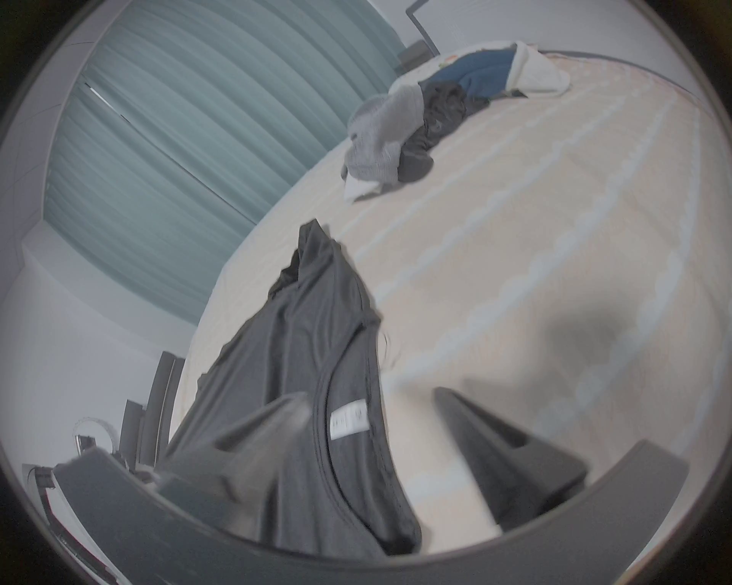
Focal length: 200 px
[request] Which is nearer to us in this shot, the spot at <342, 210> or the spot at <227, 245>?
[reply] the spot at <342, 210>
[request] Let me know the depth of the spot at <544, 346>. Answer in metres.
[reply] 0.088 m
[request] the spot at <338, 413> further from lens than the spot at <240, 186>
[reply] no
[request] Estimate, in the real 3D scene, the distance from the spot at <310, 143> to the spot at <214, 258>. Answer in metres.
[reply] 1.263 m
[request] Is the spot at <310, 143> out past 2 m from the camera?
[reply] no
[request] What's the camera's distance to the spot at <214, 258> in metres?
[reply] 1.494 m
